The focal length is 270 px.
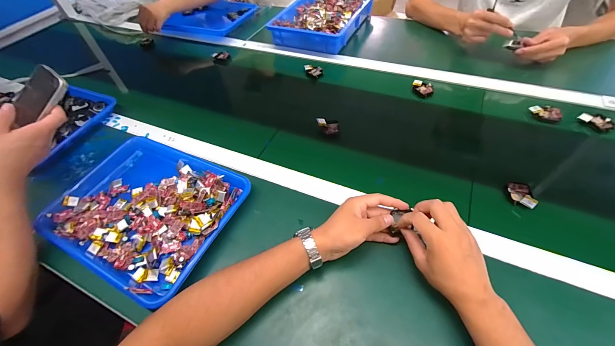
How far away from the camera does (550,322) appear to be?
36.4 cm

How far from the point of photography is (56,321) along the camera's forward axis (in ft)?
1.750

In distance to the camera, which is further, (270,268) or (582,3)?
(582,3)

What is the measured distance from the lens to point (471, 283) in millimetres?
320

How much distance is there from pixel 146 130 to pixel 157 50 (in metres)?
0.458

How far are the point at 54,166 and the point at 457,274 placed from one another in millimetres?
792

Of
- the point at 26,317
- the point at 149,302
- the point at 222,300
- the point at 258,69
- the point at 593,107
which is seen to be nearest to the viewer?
the point at 222,300

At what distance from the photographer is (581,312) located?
0.359 m

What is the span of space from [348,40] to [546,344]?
0.805 m

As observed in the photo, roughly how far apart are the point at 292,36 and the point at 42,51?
81.9 centimetres

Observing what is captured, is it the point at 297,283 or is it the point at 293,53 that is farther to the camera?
the point at 293,53

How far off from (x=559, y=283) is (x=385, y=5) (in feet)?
7.675

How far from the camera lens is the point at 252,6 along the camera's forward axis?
943mm

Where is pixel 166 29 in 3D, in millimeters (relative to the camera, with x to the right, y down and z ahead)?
(-455, -462, 868)

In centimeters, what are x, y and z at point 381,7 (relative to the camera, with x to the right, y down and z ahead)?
(59.9, -133.3, 217.2)

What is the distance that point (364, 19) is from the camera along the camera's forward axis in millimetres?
893

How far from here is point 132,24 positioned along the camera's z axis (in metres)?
1.044

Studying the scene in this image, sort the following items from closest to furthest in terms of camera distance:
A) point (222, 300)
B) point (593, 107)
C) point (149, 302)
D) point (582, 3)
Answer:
point (222, 300) → point (149, 302) → point (593, 107) → point (582, 3)

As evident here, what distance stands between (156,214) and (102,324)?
375 mm

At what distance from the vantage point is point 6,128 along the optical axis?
431 mm

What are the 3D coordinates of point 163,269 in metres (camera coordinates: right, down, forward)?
(-0.225, 0.151, 0.423)

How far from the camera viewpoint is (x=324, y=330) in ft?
1.202

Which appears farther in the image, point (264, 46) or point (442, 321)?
point (264, 46)
